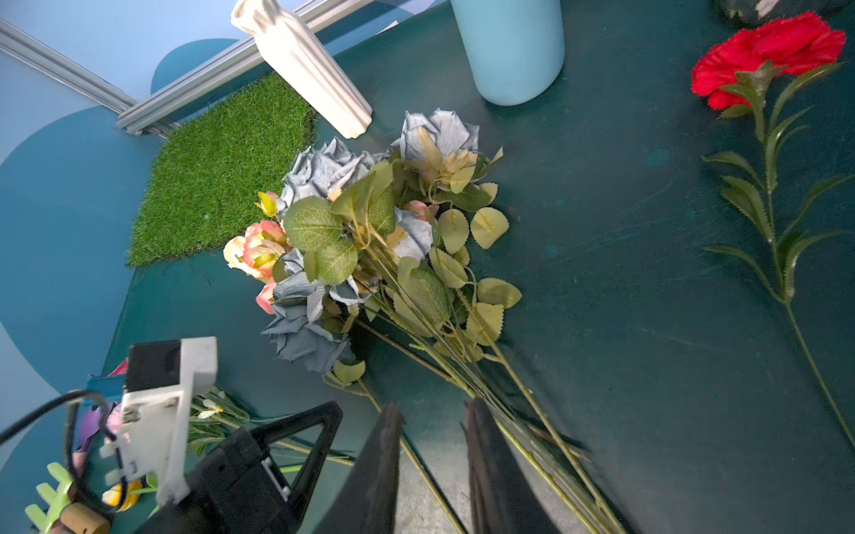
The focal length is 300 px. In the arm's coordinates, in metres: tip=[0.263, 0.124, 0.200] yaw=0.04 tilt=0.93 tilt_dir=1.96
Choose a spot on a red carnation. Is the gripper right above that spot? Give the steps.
Red carnation: at (752, 47)
Where the gripper would land: (521, 398)
Error right in the picture ≈ 0.194 m
Error up in the picture ≈ 0.220 m
Picture right, in the arm's axes = (cos(yaw), sin(yaw)) = (cos(0.04), sin(0.04)) = (0.999, 0.040)
Picture up, in the arm's axes = (-sin(yaw), cos(yaw)) = (-0.040, 0.999)
Move = error right × picture right + error up × picture up = 0.194 × (0.999, 0.040) + 0.220 × (-0.040, 0.999) = (0.185, 0.228) m
New position = tip + move = (0.263, 0.124) + (0.185, 0.228) = (0.448, 0.352) m
Length of the move = √(0.185² + 0.228²) = 0.294 m
Lined up (within 0.02 m)? 0.294 ≥ 0.02, so no
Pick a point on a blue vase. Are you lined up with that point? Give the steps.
Blue vase: at (512, 32)
Where the gripper would land: (521, 398)
Error right in the picture ≈ 0.036 m (measured in the arm's xy plane; from this camera angle, the point appears left of the landing spot)
Error up in the picture ≈ 0.280 m
Picture right, in the arm's axes = (cos(yaw), sin(yaw)) = (cos(0.04), sin(0.04)) = (0.999, 0.040)
Picture up, in the arm's axes = (-sin(yaw), cos(yaw)) = (-0.040, 0.999)
Move = error right × picture right + error up × picture up = 0.036 × (0.999, 0.040) + 0.280 × (-0.040, 0.999) = (0.025, 0.281) m
New position = tip + move = (0.263, 0.124) + (0.025, 0.281) = (0.288, 0.405) m
Length of the move = √(0.025² + 0.281²) = 0.282 m
Lined up (within 0.02 m)? 0.282 ≥ 0.02, so no
